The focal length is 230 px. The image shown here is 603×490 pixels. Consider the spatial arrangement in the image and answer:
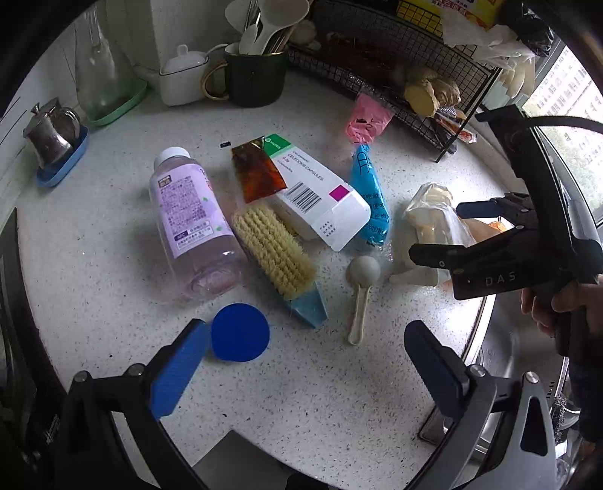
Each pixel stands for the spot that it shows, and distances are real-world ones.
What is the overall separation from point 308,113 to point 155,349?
1.093 ft

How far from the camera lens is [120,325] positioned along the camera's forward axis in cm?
15.2

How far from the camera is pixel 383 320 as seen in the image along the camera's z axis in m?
0.194

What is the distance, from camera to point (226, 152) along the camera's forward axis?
0.774ft

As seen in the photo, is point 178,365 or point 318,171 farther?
point 318,171

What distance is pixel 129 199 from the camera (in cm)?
19.6

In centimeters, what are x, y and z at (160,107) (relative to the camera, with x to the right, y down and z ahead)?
(-22.8, -22.8, 25.6)

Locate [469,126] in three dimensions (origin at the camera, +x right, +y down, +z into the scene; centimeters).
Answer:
(31.7, -24.3, 31.1)

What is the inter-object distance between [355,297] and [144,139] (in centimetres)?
33.0

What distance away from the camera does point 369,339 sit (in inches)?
7.30

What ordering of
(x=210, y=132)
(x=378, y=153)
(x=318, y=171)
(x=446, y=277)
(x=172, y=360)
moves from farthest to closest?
(x=378, y=153), (x=210, y=132), (x=318, y=171), (x=446, y=277), (x=172, y=360)

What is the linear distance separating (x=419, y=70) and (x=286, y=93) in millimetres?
228

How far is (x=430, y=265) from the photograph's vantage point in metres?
0.154

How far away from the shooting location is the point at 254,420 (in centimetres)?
14.7

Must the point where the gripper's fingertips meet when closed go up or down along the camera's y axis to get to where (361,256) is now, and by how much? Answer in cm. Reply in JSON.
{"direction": "up", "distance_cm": 3.1}

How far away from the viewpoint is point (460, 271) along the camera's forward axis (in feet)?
0.407

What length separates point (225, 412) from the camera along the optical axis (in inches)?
5.71

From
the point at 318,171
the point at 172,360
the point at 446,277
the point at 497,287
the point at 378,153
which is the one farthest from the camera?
the point at 378,153

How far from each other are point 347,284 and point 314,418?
0.122 metres

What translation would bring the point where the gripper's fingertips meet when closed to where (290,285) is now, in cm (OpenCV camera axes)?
(-1.0, -1.1, 3.5)

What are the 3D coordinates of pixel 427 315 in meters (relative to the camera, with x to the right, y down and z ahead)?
(0.122, 0.063, 0.202)

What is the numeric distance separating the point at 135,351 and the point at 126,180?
0.634ft

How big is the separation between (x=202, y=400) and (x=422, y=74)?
50.1 cm

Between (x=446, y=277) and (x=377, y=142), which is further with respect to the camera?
(x=377, y=142)

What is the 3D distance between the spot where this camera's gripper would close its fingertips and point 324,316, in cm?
5.6

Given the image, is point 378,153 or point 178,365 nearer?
point 178,365

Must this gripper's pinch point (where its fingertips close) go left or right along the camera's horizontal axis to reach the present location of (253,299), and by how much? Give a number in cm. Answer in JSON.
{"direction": "left", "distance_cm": 4.2}
